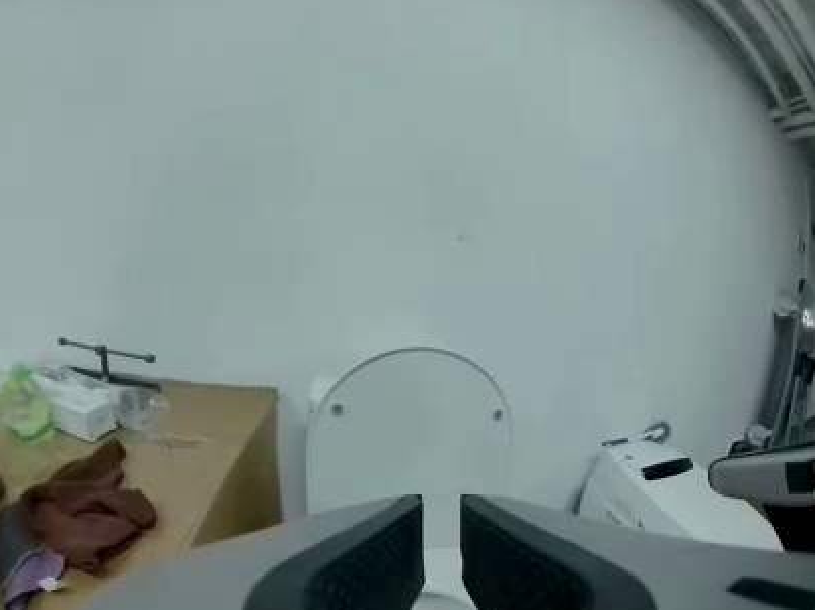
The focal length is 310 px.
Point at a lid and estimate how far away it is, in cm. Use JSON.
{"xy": [416, 418], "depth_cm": 50.3}
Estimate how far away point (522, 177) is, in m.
0.710
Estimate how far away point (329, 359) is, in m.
0.658
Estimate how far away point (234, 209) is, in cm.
53.5
